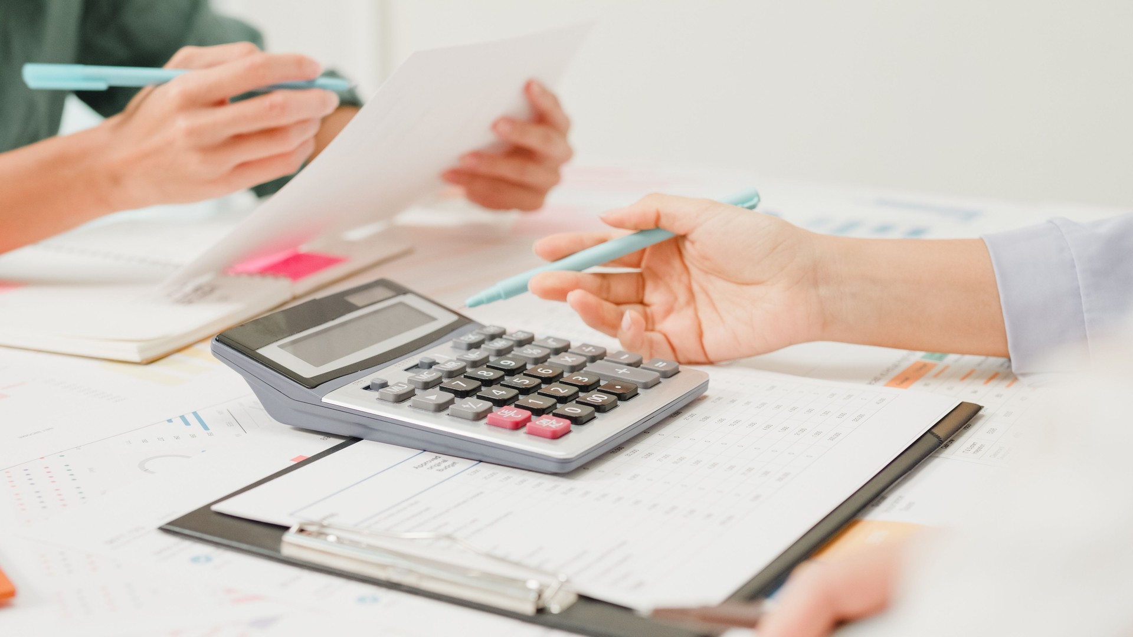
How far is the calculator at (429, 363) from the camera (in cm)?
88.7
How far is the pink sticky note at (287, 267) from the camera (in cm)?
108.7
